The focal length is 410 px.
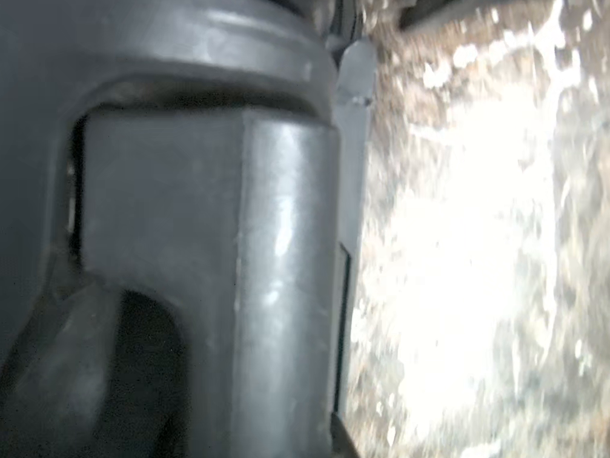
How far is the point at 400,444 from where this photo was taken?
0.292 m

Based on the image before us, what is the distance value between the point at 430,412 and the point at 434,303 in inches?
2.66

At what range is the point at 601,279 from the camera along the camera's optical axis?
29.5 cm

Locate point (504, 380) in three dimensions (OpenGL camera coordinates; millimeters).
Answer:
(126, -91, -294)

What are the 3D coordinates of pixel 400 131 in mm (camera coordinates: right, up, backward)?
(61, 61, -278)

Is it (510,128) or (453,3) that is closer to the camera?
(453,3)

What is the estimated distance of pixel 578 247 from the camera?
292mm

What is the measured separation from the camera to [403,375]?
0.948ft

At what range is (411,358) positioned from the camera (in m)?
0.288

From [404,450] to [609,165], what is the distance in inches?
8.51

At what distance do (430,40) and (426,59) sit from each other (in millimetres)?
12

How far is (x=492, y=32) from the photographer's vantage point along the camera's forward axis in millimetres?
278

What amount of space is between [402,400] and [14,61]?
28.9 centimetres

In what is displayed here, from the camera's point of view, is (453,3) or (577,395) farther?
(577,395)

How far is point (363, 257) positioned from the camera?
0.282 meters

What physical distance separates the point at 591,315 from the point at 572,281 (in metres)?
0.023

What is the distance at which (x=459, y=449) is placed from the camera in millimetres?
295

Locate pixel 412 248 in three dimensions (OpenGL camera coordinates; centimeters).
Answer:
(6.8, -1.1, -28.4)

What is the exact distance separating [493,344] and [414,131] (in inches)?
5.49

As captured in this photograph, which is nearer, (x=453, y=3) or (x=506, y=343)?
(x=453, y=3)

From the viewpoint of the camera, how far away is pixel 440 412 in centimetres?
29.2
